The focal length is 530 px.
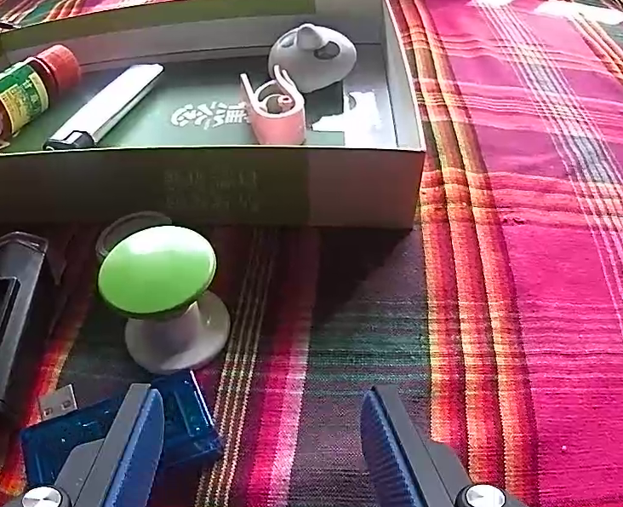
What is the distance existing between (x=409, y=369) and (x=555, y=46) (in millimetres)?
261

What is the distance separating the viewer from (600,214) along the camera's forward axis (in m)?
0.19

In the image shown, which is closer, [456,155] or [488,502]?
[488,502]

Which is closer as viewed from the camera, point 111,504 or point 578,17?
point 111,504

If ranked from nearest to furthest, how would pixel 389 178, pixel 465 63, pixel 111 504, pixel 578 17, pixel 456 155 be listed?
pixel 111 504, pixel 389 178, pixel 456 155, pixel 465 63, pixel 578 17

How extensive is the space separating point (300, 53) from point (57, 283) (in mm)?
154

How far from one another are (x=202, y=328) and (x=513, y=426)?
97 mm

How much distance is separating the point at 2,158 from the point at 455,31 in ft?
0.89

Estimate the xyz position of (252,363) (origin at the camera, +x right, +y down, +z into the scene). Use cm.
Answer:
(-1.7, 3.2, 15.2)

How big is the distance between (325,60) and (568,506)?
0.21m

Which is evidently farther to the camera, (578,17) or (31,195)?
(578,17)

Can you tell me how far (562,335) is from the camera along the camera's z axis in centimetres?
15.5

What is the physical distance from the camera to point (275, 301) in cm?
16.7

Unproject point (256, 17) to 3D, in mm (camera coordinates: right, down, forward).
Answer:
(-28, -131, 270)

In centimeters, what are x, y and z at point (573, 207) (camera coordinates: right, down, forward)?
(10.7, -1.9, 19.5)

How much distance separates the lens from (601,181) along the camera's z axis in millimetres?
204

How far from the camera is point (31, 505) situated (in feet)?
0.22

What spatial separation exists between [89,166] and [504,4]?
33.1cm

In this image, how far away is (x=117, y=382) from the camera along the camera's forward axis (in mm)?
148

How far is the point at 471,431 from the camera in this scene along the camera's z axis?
135 mm

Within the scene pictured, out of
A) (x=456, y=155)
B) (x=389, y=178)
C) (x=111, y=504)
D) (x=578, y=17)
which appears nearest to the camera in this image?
(x=111, y=504)

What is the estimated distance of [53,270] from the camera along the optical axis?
0.543 feet

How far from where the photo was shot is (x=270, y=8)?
0.875 feet
